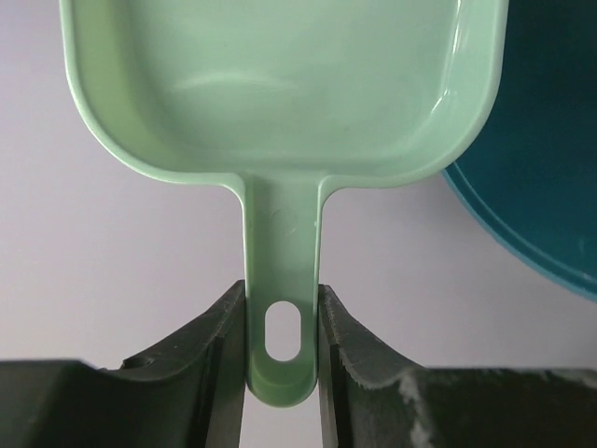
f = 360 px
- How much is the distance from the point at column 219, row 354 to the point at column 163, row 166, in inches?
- Around 2.6in.
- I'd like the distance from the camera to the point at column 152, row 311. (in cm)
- I'd estimate 38.4cm.
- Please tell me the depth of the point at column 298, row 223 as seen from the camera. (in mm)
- The depth is 119mm.
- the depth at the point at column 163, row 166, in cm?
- Looks like 12.0cm.
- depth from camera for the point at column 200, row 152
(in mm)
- Somewhere near 139mm.
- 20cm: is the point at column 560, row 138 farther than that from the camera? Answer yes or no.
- Yes
